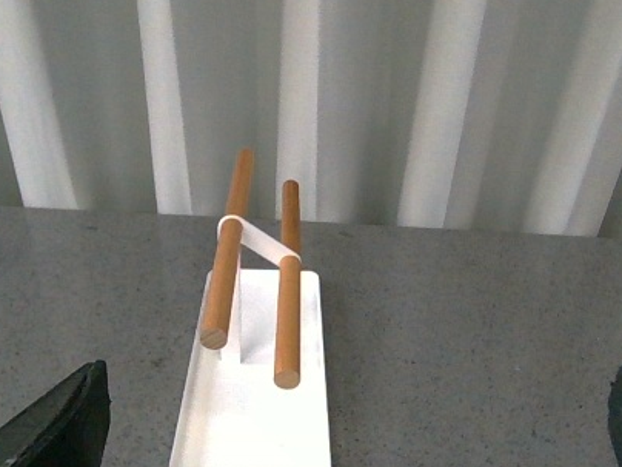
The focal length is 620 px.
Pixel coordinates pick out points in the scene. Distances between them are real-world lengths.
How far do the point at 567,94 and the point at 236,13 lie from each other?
353 millimetres

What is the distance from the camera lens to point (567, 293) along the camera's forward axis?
61.9 cm

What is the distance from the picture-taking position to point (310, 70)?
2.012 feet

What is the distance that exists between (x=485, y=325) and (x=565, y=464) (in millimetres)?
160

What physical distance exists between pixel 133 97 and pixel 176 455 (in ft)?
1.349

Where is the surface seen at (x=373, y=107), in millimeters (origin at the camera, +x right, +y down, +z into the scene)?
(66, -134, 660)

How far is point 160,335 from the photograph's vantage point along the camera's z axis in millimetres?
521

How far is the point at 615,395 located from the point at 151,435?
379 millimetres

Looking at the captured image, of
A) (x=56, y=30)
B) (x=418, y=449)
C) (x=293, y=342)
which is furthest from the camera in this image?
(x=56, y=30)

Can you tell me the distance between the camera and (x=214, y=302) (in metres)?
0.333

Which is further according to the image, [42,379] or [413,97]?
[413,97]

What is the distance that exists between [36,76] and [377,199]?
395mm

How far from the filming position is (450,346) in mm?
529

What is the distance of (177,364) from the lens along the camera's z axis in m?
0.488

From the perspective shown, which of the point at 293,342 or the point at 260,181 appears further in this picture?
the point at 260,181

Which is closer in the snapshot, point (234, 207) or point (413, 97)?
point (234, 207)

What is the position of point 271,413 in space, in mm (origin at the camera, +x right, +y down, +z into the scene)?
(-29, 132, 444)

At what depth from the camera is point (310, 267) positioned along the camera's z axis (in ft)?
2.090

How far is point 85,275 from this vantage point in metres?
0.597

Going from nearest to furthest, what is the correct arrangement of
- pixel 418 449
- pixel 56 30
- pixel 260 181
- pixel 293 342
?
pixel 293 342 → pixel 418 449 → pixel 56 30 → pixel 260 181

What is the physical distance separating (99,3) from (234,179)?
0.289 metres

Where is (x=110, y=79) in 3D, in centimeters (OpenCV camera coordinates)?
(-21.7, -16.6, 66.4)

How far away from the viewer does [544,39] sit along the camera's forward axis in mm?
636
